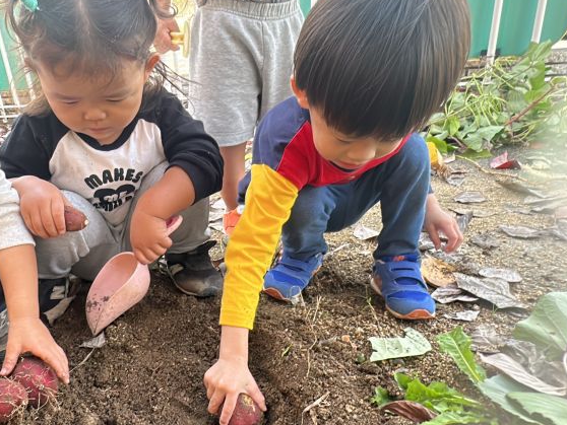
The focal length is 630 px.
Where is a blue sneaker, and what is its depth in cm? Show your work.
Position in the image: (402, 287)
Edge pixels: (384, 260), (425, 319)
Apparent size = √((425 − 384)² + (319 − 260)²) = 72 px
Real size ≈ 9.7 cm
Depth = focal length × real size / apparent size = 630 × 9.7 / 72 = 84.9 cm
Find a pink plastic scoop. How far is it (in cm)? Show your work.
Position in the image: (119, 286)
Edge pixels: (88, 328), (176, 216)
Apparent size = √((176 − 88)² + (328 − 216)²) = 142 px
Real size ≈ 19.1 cm
Depth = focal length × real size / apparent size = 630 × 19.1 / 142 = 84.7 cm
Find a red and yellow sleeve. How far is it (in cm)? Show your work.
Position in the image: (254, 243)
Edge pixels: (232, 325), (274, 170)
Apparent size = √((274 − 232)² + (325 − 170)²) = 161 px
Real size ≈ 18.5 cm
Depth = focal length × real size / apparent size = 630 × 18.5 / 161 = 72.4 cm
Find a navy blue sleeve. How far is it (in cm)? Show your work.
Position in the image: (188, 145)
Edge pixels: (160, 90), (215, 192)
Apparent size = √((215 − 160)² + (192 − 90)²) = 116 px
Real size ≈ 16.4 cm
Depth = focal length × real size / apparent size = 630 × 16.4 / 116 = 89.1 cm
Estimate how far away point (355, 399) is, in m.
0.688
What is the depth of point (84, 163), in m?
0.876
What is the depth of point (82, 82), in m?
0.734
